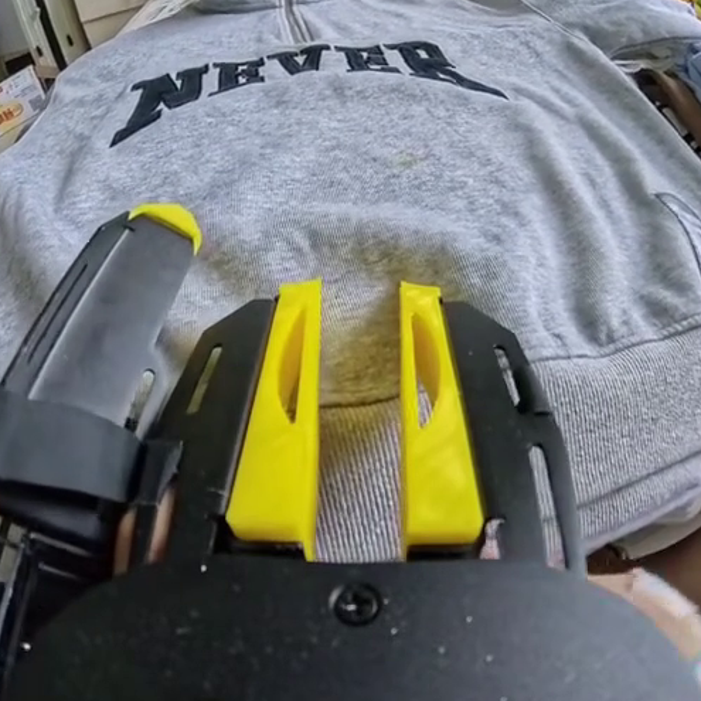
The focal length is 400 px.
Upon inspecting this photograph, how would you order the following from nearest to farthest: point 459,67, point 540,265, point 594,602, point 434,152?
point 594,602
point 540,265
point 434,152
point 459,67

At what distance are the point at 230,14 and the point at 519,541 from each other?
67.8 centimetres

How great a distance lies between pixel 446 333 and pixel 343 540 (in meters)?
0.096

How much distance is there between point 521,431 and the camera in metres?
0.076

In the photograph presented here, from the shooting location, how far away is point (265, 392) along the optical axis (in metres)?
0.085

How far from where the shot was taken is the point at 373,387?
0.551 ft

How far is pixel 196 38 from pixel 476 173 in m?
0.425

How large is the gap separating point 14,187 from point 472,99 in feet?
1.265

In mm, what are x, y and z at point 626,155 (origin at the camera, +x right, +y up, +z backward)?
(232, 156, -256)

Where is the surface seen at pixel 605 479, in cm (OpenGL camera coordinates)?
(11.0, -6.0, -15.0)

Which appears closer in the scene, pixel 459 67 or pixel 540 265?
pixel 540 265

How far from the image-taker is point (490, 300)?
0.172 m

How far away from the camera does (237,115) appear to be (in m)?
0.273

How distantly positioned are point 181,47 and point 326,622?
1.842ft

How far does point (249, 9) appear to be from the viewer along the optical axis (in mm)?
442

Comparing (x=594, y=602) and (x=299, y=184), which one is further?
(x=299, y=184)

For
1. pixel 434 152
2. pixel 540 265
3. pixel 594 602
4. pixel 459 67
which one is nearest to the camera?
pixel 594 602

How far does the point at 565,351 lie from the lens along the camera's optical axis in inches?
6.60

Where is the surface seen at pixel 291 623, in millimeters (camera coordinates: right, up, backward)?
(-8, -37, -47)

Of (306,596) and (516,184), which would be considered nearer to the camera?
(306,596)

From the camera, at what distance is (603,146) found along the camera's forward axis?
10.57 inches

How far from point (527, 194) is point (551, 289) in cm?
8.2

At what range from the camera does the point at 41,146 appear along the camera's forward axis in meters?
0.274
